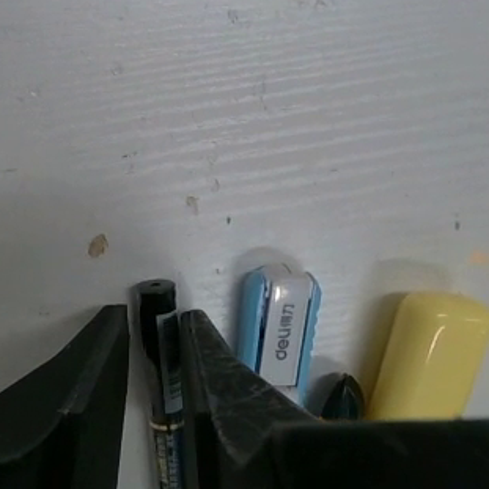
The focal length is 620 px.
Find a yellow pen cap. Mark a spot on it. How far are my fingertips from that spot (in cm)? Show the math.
Where the fingertips would meet: at (151, 319), depth ≈ 14.9 cm
Yellow pen cap: at (430, 354), depth ≈ 15.1 cm
Forward = object depth - fingertip depth = 15.1 - 14.9 = 0.2 cm
Right of the fingertips ≈ 6.8 cm
Down from the fingertips ≈ 0.9 cm
Straight-line distance = sqrt(forward^2 + right^2 + down^2) = sqrt(0.2^2 + 6.8^2 + 0.9^2) = 6.9 cm
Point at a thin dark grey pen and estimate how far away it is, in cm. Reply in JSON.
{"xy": [172, 417], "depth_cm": 15.4}
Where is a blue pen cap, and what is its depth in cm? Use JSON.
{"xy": [279, 323], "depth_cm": 14.9}
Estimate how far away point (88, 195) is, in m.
0.143
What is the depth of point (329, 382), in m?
0.166
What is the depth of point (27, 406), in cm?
8.6
